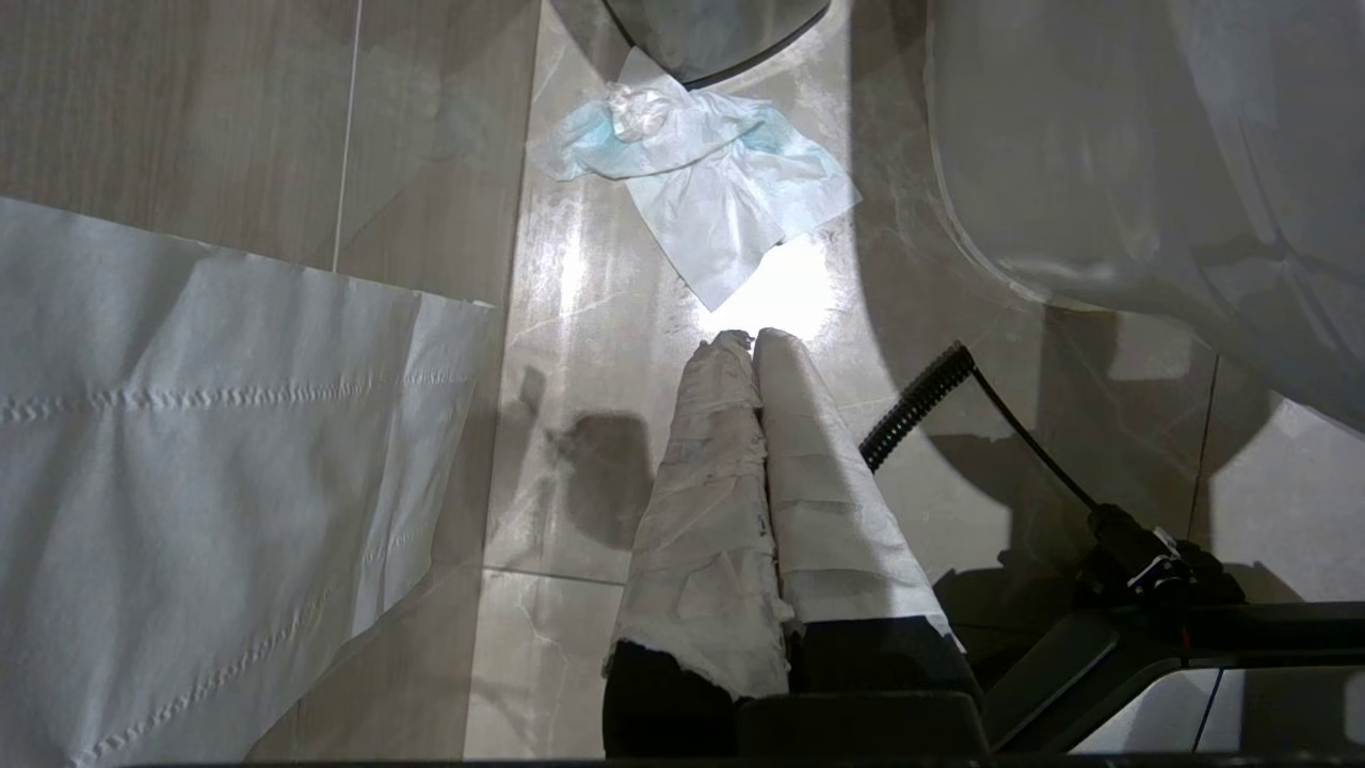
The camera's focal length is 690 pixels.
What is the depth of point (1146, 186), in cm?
33.3
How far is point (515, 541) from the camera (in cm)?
59.6
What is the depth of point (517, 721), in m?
0.605
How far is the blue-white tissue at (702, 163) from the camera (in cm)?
57.8
